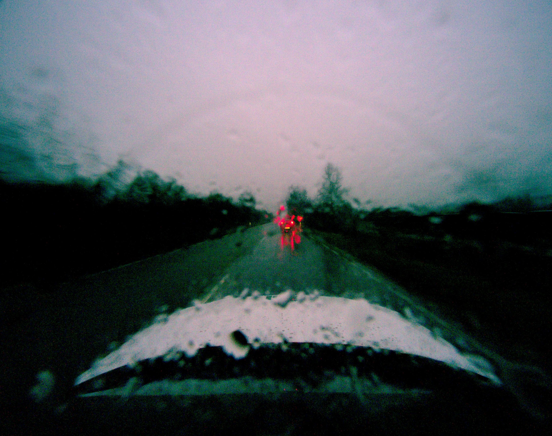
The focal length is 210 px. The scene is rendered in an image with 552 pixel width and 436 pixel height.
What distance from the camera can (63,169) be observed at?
10.5m

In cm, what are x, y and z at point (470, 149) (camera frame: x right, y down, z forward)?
(640, -224, 693)

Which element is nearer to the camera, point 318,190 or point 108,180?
point 108,180

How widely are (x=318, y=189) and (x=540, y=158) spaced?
27472mm

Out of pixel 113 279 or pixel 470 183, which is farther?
pixel 470 183

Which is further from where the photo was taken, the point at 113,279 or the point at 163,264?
the point at 163,264

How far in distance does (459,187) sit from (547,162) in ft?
6.97

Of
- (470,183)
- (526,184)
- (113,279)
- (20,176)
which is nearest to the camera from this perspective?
(113,279)

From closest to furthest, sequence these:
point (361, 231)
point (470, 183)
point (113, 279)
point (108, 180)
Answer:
point (113, 279), point (470, 183), point (108, 180), point (361, 231)

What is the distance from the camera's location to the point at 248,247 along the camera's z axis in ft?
37.0

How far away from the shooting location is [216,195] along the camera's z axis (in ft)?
107

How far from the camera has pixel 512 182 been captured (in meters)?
6.46

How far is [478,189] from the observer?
23.9ft

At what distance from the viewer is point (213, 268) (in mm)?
6550

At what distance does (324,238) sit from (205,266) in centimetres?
1097

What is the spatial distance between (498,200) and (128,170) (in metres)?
23.2

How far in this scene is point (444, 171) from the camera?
772 cm

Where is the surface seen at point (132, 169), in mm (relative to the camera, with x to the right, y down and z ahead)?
(-12796, -4036, 17887)

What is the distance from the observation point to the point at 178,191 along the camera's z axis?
21.9 m

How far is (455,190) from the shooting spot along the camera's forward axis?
777cm

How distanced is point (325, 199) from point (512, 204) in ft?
84.7

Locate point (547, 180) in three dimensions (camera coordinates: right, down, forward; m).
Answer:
(7.91, -1.05, 6.10)

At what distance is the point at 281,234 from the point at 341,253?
45.1 feet
